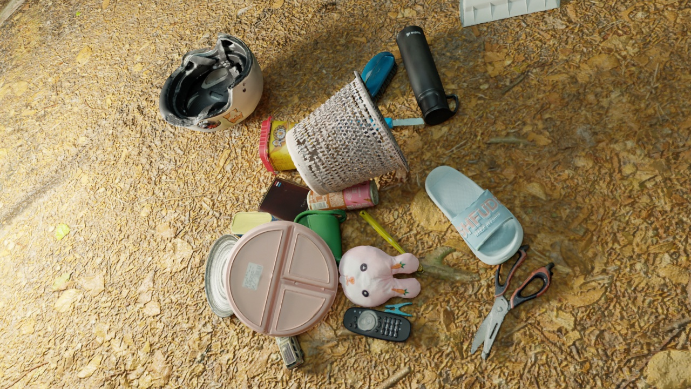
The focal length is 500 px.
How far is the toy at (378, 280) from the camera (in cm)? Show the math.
Opposite edges: (339, 282), (419, 282)
True span parallel to the image plane ≈ 15.6 cm
Apparent span = 419 - 339 = 80 px
Depth = focal length * true span / apparent span = 500 * 15.6 / 80 = 97.5 cm
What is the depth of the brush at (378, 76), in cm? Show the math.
Opposite edges: (393, 55), (368, 92)
True span parallel to the image plane ≈ 10.5 cm
Apparent span = sqrt((393 - 368)^2 + (92 - 55)^2) = 45 px
Depth = focal length * true span / apparent span = 500 * 10.5 / 45 = 116.7 cm
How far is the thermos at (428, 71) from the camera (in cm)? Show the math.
Opposite edges: (408, 26), (445, 120)
True span parallel to the image plane ≈ 23.0 cm
Apparent span = sqrt((445 - 408)^2 + (120 - 26)^2) = 101 px
Depth = focal length * true span / apparent span = 500 * 23.0 / 101 = 113.9 cm
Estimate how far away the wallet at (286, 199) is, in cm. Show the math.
Opposite edges: (266, 192), (307, 209)
True span parallel to the image plane ≈ 10.2 cm
Apparent span = sqrt((307 - 266)^2 + (209 - 192)^2) = 44 px
Depth = focal length * true span / apparent span = 500 * 10.2 / 44 = 115.9 cm
